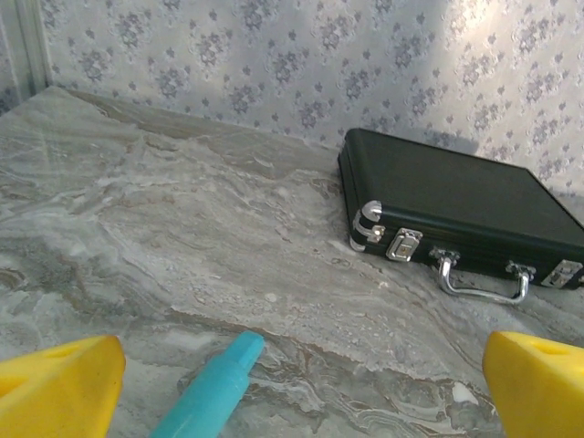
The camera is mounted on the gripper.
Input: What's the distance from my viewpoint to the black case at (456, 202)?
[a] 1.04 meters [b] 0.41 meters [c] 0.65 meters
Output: b
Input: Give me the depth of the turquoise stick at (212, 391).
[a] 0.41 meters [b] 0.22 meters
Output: b
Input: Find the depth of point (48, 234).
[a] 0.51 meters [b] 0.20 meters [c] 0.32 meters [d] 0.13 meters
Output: c
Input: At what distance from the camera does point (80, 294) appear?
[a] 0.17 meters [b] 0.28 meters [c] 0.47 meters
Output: b
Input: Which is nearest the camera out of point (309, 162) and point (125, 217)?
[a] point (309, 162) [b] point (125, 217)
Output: b
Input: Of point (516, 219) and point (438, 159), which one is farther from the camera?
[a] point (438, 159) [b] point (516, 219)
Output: a
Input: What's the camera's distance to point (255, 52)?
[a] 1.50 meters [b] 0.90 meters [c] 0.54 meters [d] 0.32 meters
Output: c
